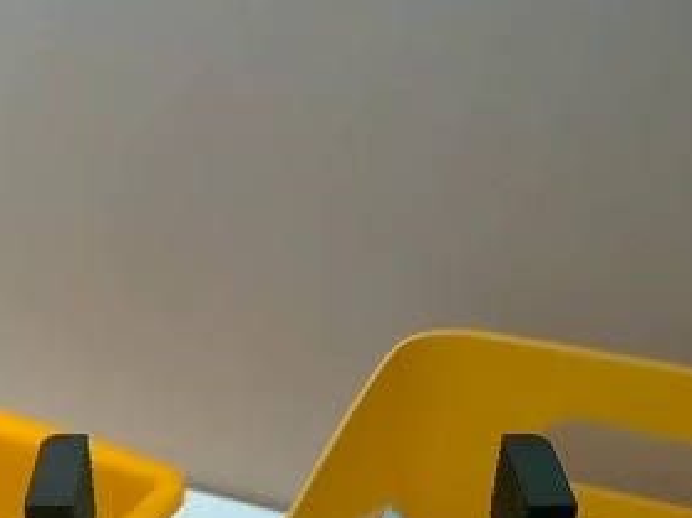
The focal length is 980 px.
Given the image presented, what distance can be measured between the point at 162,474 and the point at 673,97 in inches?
9.45

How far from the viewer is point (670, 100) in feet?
1.25

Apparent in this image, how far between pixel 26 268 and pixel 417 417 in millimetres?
212

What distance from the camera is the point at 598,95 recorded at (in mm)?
387

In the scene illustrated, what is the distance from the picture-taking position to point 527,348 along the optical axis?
404mm

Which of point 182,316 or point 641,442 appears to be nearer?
point 641,442

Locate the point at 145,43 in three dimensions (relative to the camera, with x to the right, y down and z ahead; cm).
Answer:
(-8.9, -9.5, 42.5)

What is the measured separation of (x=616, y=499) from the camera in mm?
411

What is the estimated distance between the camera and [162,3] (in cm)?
41.7

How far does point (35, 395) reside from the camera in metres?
0.50

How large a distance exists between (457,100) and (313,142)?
63mm

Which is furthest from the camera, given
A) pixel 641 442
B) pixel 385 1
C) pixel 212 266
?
pixel 212 266

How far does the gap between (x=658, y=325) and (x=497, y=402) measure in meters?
0.07

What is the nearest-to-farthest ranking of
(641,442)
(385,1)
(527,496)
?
(527,496) → (385,1) → (641,442)

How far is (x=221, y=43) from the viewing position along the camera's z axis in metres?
0.42

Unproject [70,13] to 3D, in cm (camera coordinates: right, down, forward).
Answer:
(-12.4, -11.0, 42.8)

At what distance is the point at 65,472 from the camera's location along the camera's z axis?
0.500 feet

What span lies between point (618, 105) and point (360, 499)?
0.18m

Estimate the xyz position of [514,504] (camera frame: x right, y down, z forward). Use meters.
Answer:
(0.027, 0.040, 0.161)

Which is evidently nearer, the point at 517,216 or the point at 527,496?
the point at 527,496

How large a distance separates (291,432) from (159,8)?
205mm

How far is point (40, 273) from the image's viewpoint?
0.48 metres

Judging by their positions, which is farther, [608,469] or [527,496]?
[608,469]
